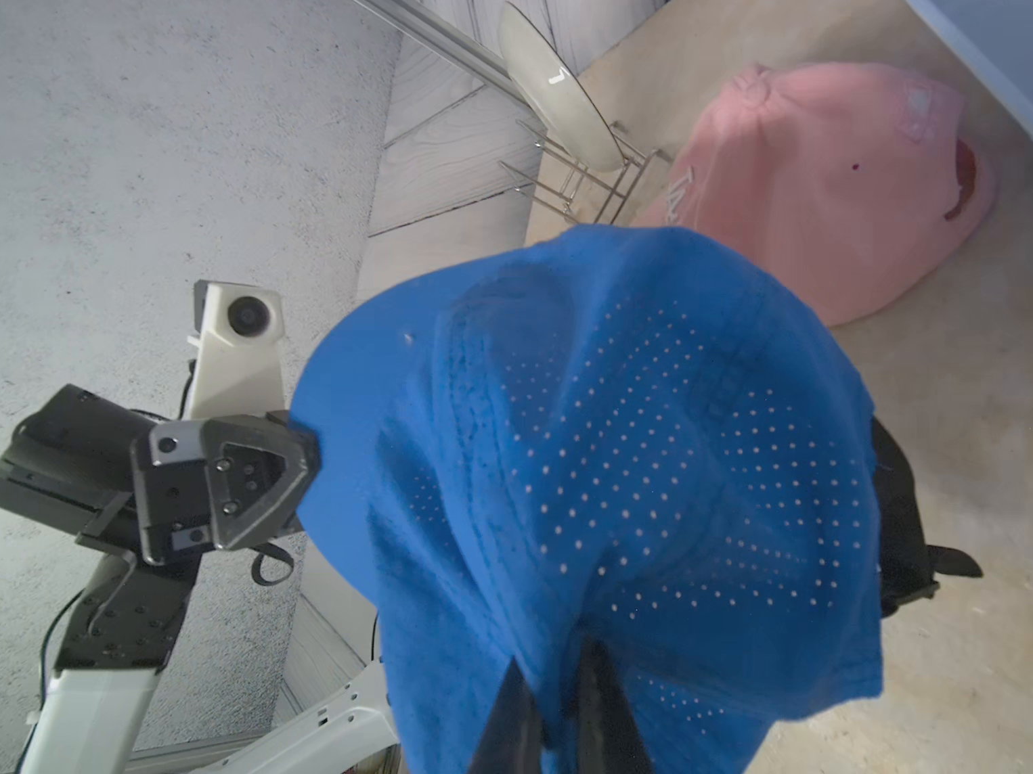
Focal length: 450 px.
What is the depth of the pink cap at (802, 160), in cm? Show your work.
Physical size ≈ 16.2 cm
Endpoints: (702, 109), (961, 243)
Size in the image = √((961 - 702)² + (243 - 109)²) = 292 px
Distance = focal length · physical size / size in the image = 450 · 16.2 / 292 = 25.0 cm
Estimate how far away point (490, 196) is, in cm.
72.3
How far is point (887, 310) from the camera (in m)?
0.285
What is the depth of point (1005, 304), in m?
0.239
